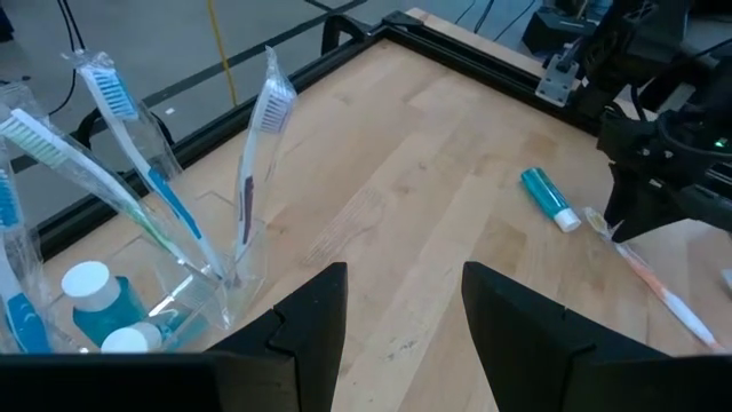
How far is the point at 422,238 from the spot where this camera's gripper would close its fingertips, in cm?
28.2

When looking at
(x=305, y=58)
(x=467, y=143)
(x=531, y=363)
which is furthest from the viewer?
(x=305, y=58)

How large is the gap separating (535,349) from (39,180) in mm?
1711

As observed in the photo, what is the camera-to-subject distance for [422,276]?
357mm

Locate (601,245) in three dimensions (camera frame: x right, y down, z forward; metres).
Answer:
(0.272, 0.042, 0.430)

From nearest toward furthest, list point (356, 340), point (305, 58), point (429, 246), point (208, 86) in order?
point (356, 340) → point (429, 246) → point (208, 86) → point (305, 58)

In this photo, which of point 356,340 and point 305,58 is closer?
point 356,340

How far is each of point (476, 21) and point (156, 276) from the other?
124.62 inches

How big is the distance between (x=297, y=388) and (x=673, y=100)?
1.584 metres

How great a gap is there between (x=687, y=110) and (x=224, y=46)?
7.070ft

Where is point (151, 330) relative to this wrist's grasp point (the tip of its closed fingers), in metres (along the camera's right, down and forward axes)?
(-0.133, 0.049, 0.098)

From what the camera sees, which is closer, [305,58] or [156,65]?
[156,65]

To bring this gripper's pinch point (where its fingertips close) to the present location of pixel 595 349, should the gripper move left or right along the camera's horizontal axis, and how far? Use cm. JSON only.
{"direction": "right", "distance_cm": 2.6}

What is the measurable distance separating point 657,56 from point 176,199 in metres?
0.591

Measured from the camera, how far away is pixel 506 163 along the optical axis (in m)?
0.495

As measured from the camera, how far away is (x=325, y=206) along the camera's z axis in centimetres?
38.9

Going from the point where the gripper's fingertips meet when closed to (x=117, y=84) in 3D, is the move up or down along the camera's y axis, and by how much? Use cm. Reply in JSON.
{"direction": "up", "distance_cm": 8.6}

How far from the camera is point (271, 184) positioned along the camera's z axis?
394 mm

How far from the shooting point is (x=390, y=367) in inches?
11.67

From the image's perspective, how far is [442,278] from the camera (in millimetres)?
360

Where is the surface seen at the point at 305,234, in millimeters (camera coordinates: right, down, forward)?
(-62, 24, 362)

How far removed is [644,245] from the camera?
0.445 metres

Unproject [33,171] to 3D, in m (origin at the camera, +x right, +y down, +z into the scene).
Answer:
(-1.197, -0.137, 1.309)

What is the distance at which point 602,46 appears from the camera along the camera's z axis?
521mm

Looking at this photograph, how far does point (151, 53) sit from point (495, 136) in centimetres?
197.4

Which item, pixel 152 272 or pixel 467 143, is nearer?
pixel 152 272

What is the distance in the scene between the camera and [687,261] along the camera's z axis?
1.448 feet
